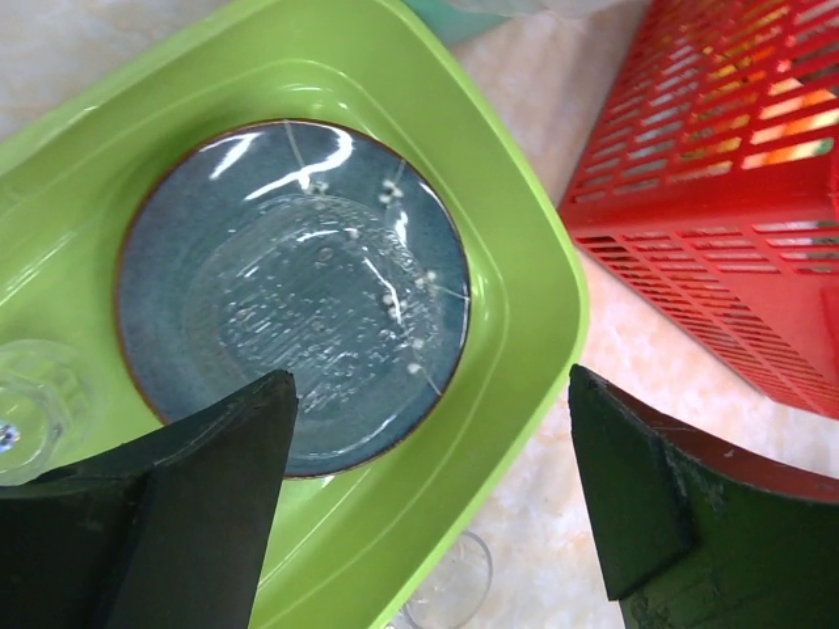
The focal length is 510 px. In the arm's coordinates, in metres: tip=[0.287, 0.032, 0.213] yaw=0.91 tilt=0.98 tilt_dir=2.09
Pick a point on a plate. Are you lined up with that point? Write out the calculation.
Plate: at (292, 248)
Spot straight below the gripper: (285, 348)
Gap right in the image ≈ 0.003 m
Gap up in the image ≈ 0.059 m
Image right, in the arm's axes = (cos(yaw), sin(yaw)) = (cos(0.91), sin(0.91)) = (0.614, 0.790)
Image up, in the arm's axes = (-sin(yaw), cos(yaw)) = (-0.790, 0.614)
Move = gap right · image right + gap up · image up = 0.003 · (0.614, 0.790) + 0.059 · (-0.790, 0.614) = (-0.045, 0.039) m
New position = tip + move = (0.287, 0.032) + (-0.045, 0.039) = (0.242, 0.071) m
Length of the move = √((-0.045)² + 0.039²) = 0.060 m
Lined up (within 0.02 m)? 0.060 ≥ 0.02, so no
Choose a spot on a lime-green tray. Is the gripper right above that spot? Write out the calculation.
Lime-green tray: at (357, 536)
Spot straight below the gripper: (285, 348)
Gap right in the image ≈ 0.045 m
Gap up in the image ≈ -0.123 m
Image right, in the arm's axes = (cos(yaw), sin(yaw)) = (cos(0.91), sin(0.91)) = (0.614, 0.790)
Image up, in the arm's axes = (-sin(yaw), cos(yaw)) = (-0.790, 0.614)
Move = gap right · image right + gap up · image up = 0.045 · (0.614, 0.790) + (-0.123) · (-0.790, 0.614) = (0.125, -0.040) m
New position = tip + move = (0.287, 0.032) + (0.125, -0.040) = (0.412, -0.008) m
Length of the move = √(0.125² + (-0.040)²) = 0.131 m
Lined up (within 0.02 m)? 0.131 ≥ 0.02, so no
